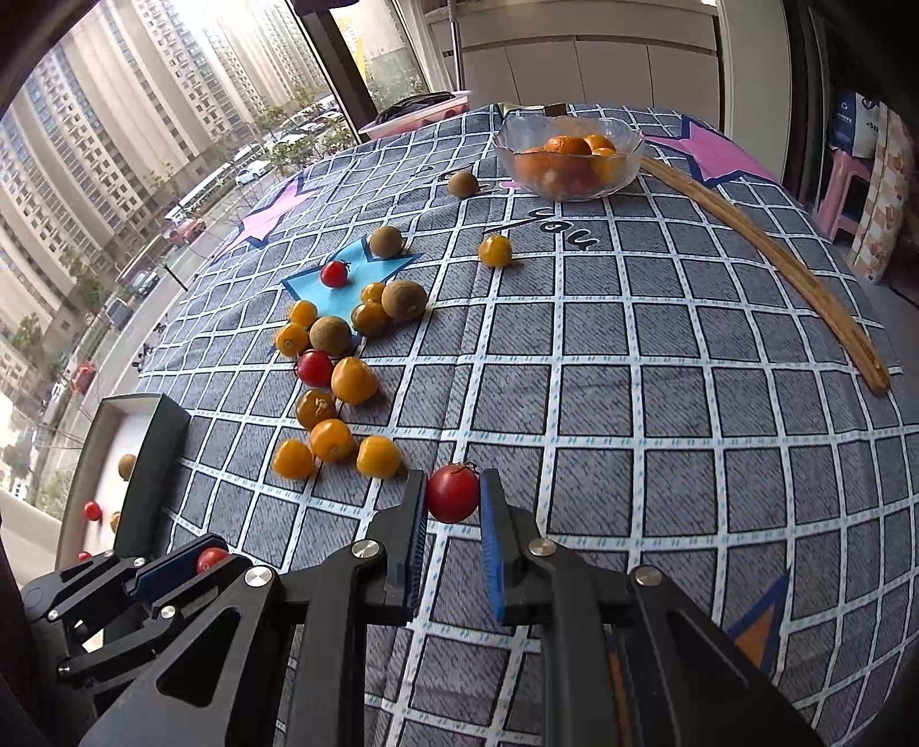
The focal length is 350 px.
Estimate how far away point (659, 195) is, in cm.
21.7
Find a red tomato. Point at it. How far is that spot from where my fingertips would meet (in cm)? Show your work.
Where the fingertips would meet: pixel (453, 490), depth ~ 12.9 cm
Red tomato: pixel (451, 496), depth ~ 11.4 cm
Ahead = object depth - fingertip depth = 11.4 - 12.9 = -1.5 cm
Right of the fingertips ~ -0.1 cm
Down from the fingertips ~ -0.2 cm
Distance = sqrt(ahead**2 + right**2 + down**2) = sqrt((-1.5)**2 + (-0.1)**2 + (-0.2)**2) = 1.5 cm
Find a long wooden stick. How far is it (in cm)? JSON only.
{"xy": [716, 203], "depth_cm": 18.6}
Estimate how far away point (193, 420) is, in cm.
23.3
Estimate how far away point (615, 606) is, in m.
0.062
